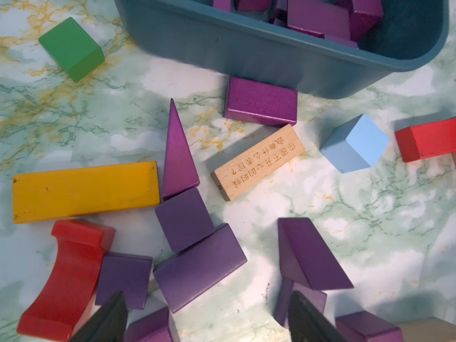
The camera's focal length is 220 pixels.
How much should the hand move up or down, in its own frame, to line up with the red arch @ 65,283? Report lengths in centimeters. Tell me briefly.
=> It's 2.6 cm down.
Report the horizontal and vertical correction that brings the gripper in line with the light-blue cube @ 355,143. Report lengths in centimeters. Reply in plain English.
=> 11.7 cm to the right and 3.6 cm up in the gripper's frame.
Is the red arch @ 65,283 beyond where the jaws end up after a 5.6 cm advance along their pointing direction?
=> no
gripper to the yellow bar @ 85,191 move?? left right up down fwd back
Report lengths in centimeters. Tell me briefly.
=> 7.8 cm to the left, 1.7 cm up and 6.3 cm forward.
